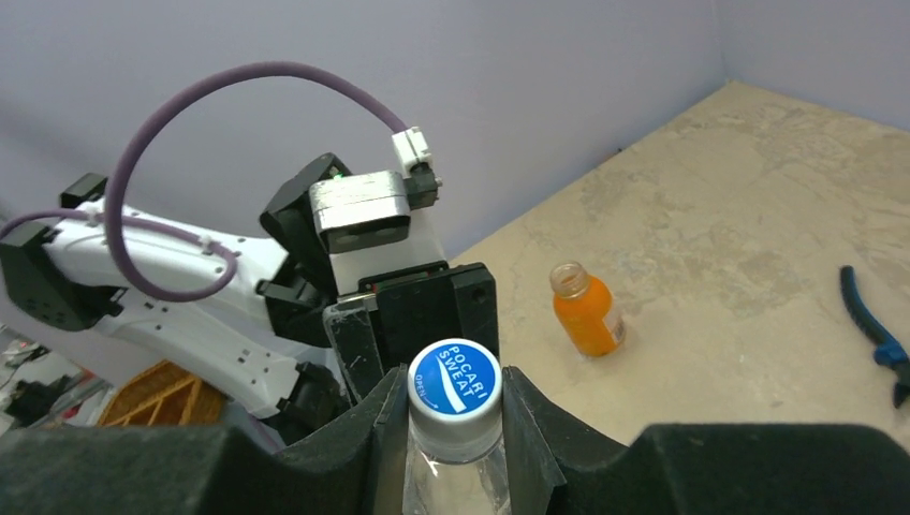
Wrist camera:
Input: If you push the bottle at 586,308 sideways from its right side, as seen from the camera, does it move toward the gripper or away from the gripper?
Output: Toward the gripper.
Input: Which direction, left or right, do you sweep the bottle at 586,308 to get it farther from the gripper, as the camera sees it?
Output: Right.
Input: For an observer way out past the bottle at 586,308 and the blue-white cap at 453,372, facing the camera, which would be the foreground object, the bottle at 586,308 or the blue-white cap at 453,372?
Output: The bottle.
